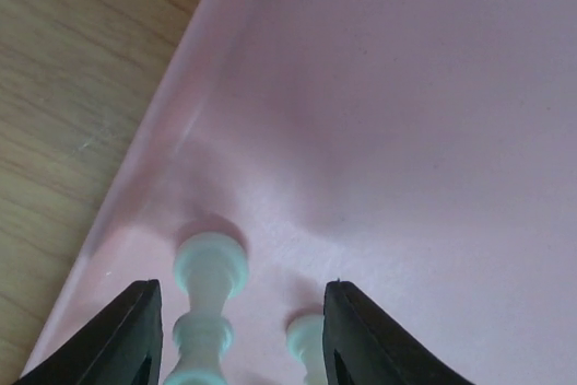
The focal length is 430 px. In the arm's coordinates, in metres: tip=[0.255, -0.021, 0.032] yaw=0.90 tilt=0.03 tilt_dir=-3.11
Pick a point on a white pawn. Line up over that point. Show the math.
White pawn: pixel (212, 273)
Spot straight below the gripper: (244, 280)
Error right in the picture ≈ -0.008 m
Error up in the picture ≈ 0.002 m
Picture right, in the arm's axes = (cos(yaw), sin(yaw)) = (cos(0.90), sin(0.90)) = (0.622, 0.783)
Picture up, in the arm's axes = (-sin(yaw), cos(yaw)) = (-0.783, 0.622)
Move = error right × picture right + error up × picture up = -0.008 × (0.622, 0.783) + 0.002 × (-0.783, 0.622) = (-0.007, -0.005) m
Target = tip + move = (0.255, -0.021) + (-0.007, -0.005) = (0.248, -0.026) m
Length of the move = √((-0.007)² + (-0.005)²) = 0.009 m
Lined up before moving (within 0.02 m)? 0.009 < 0.02, so yes
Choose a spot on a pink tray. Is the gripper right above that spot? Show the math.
Pink tray: pixel (372, 109)
Spot straight below the gripper: (244, 280)
Error right in the picture ≈ 0.028 m
Error up in the picture ≈ 0.040 m
Picture right, in the arm's axes = (cos(yaw), sin(yaw)) = (cos(0.90), sin(0.90)) = (0.622, 0.783)
Picture up, in the arm's axes = (-sin(yaw), cos(yaw)) = (-0.783, 0.622)
Move = error right × picture right + error up × picture up = 0.028 × (0.622, 0.783) + 0.040 × (-0.783, 0.622) = (-0.014, 0.047) m
Target = tip + move = (0.255, -0.021) + (-0.014, 0.047) = (0.241, 0.026) m
Length of the move = √((-0.014)² + 0.047²) = 0.049 m
Lined up (within 0.02 m)? 0.049 ≥ 0.02, so no
